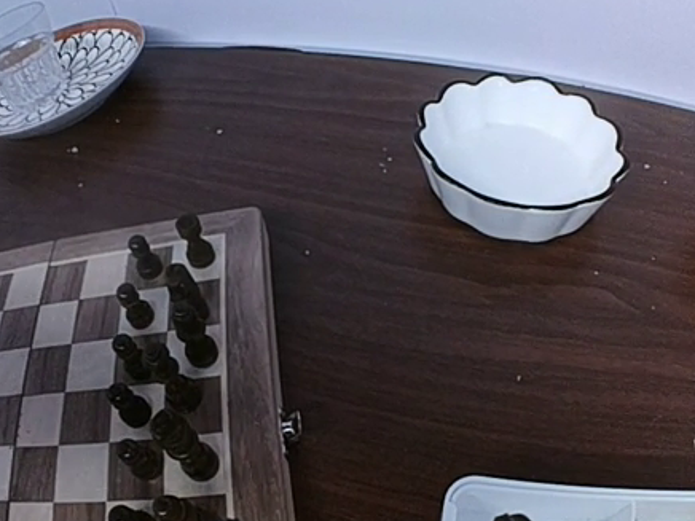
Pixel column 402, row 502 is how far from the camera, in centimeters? about 23.8 centimeters
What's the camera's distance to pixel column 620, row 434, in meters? about 0.247 meters
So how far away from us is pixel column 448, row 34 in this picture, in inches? about 18.7 inches
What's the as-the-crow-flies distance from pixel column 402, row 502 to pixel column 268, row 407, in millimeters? about 78 millimeters
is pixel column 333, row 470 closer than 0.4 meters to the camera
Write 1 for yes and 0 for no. 1
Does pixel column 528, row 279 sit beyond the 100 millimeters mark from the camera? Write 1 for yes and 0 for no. 1
